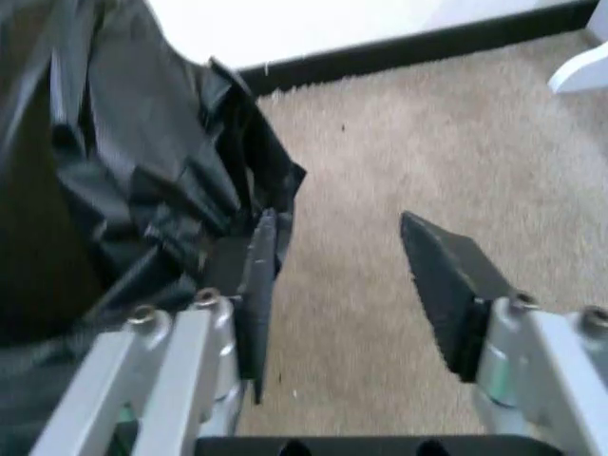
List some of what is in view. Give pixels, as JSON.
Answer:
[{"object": "bag", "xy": [142, 171]}]

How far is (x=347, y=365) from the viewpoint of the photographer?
38.4cm

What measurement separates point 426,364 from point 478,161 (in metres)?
0.30

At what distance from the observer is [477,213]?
1.581 ft

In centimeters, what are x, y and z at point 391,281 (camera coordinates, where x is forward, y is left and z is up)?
(43.3, -12.9, -5.5)

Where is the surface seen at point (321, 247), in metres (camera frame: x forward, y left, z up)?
(0.461, -0.032, -0.020)

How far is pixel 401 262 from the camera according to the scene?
1.472 ft

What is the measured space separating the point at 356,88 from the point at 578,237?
411mm

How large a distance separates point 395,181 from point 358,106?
0.493 ft

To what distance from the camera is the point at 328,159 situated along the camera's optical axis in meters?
0.54

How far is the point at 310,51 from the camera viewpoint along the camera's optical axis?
0.59 meters

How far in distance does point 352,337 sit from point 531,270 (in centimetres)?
27.2

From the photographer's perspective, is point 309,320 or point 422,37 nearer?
point 309,320

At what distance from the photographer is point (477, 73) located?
62.6 cm

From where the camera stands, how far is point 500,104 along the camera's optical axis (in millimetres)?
584

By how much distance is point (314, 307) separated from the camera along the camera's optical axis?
42.0 cm

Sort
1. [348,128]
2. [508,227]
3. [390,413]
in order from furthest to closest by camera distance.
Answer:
[348,128]
[508,227]
[390,413]

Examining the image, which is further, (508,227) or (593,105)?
(593,105)
